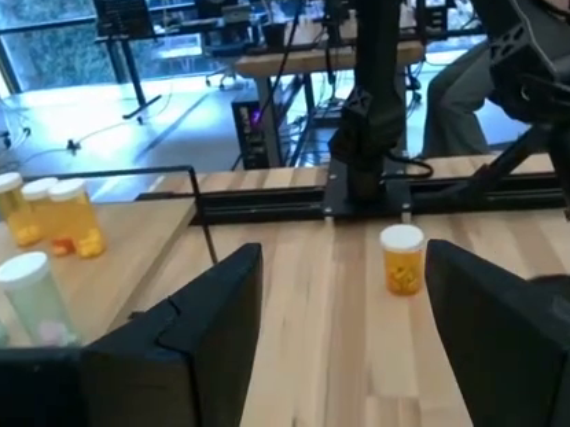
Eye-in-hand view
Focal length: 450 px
The white round cap at [21, 269]: offset from the fingertips, in the hand frame? Report lengths in centimetres. Count right and up and forward as positive. Answer: -16.1, -6.9, 10.9
